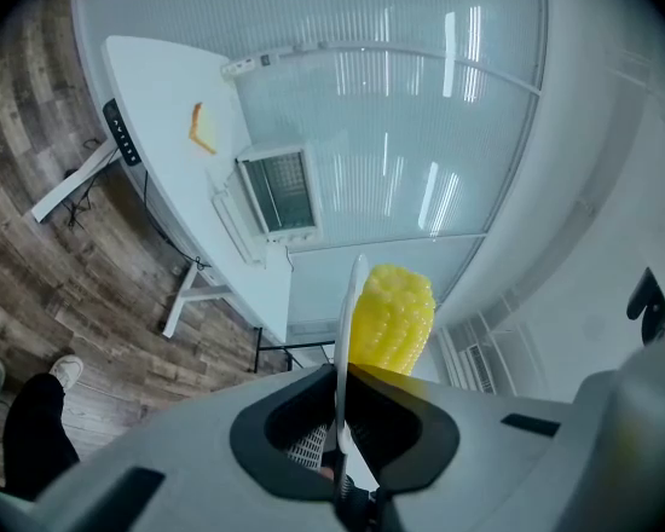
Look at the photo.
1. Note to self: check how much farther pixel (441, 287) is from the camera than pixel (186, 284).
Options: 1680 millimetres | 857 millimetres
857 millimetres
2. What is the range offset of pixel (439, 206) behind pixel (289, 133)?
Options: 346 millimetres | 510 millimetres
346 millimetres
3. Next, the distance between pixel (288, 256) and pixel (289, 133).
Options: 257 millimetres | 769 millimetres | 444 millimetres | 1330 millimetres
769 millimetres
4. Pixel (252, 144) is how far from the camera?
Options: 743 millimetres | 1381 millimetres
743 millimetres
